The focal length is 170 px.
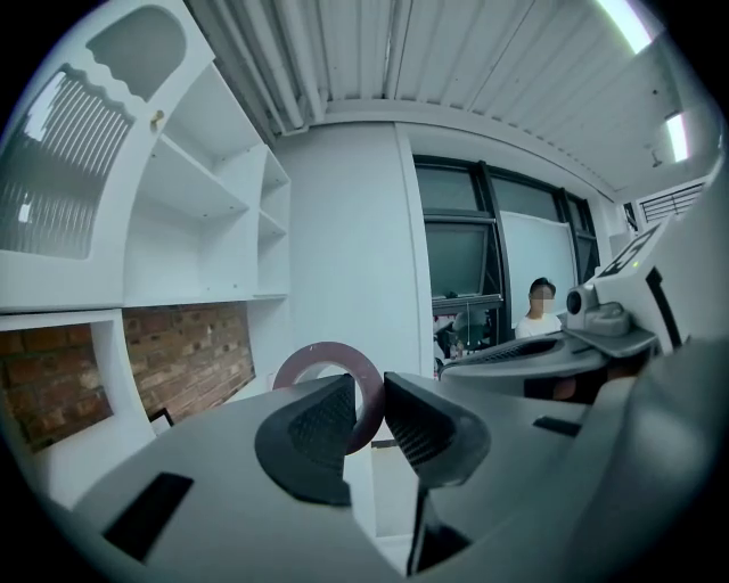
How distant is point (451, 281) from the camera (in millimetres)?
1623

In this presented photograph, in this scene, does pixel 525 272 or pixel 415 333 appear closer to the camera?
pixel 415 333

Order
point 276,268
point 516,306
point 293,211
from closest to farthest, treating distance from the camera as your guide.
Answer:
point 276,268 < point 293,211 < point 516,306

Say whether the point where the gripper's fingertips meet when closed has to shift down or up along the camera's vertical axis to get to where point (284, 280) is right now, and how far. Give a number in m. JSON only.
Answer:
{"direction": "up", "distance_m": 0.093}

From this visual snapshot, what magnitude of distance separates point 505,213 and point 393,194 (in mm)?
1378

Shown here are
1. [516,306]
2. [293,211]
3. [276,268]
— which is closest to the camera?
[276,268]

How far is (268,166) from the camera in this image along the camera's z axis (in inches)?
25.20

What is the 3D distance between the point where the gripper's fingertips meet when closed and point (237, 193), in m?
0.741

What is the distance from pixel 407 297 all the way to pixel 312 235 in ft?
2.491

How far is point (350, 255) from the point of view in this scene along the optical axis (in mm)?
1111

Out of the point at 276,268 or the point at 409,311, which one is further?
the point at 409,311

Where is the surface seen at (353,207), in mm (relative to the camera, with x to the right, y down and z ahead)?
(-89, -561, 1120)

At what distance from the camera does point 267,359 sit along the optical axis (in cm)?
78.2

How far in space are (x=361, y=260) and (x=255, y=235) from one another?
687 millimetres

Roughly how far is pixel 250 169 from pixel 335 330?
970 mm

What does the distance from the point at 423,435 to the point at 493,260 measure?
1.939 m

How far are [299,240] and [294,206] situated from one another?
263mm

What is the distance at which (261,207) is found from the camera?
76.7 cm

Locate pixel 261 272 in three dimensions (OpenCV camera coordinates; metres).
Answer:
(-0.512, -0.080, 0.763)

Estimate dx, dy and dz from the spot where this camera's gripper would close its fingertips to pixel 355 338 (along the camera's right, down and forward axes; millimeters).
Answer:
(-78, 272, 991)

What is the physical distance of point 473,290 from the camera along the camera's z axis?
165.4 centimetres

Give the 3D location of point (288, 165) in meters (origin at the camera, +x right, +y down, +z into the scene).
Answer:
(-0.605, -0.961, 1.105)

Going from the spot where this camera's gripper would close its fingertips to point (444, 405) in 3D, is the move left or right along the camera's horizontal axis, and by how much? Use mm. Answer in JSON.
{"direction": "right", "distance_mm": 24}

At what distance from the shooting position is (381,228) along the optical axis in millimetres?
1129

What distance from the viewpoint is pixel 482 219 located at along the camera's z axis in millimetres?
1426

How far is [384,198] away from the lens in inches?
44.73
